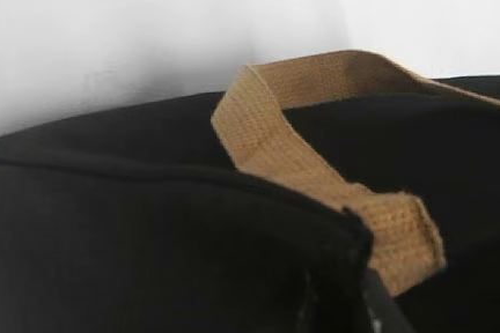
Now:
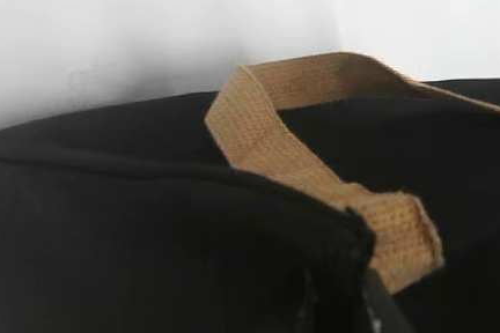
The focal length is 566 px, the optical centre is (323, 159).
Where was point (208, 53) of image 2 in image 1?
[220, 54]
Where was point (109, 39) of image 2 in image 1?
[122, 41]
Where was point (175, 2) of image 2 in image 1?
[187, 4]
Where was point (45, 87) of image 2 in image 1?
[60, 88]
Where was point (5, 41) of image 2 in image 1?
[21, 43]
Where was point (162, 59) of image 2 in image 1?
[174, 60]
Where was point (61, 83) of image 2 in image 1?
[76, 84]
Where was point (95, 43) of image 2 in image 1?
[109, 44]
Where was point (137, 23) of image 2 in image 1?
[149, 24]
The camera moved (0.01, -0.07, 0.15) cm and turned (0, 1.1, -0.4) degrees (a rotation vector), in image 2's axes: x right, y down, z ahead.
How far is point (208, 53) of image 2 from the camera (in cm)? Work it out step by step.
In image 1: (220, 54)
Lens distortion: small
Corrected for the turn = (220, 54) rotated by (0, -1.1, 0.4) degrees = (209, 53)
Shift in x = 209 − 208 = 1 px, too small to triangulate
Depth ≈ 25.6 cm
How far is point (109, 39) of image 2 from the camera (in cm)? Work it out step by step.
In image 1: (122, 41)
Lens distortion: small
Corrected for the turn = (122, 41) rotated by (0, -1.1, 0.4) degrees = (111, 39)
Shift in x = 111 − 109 = 2 px, too small to triangulate
Depth ≈ 22.5 cm
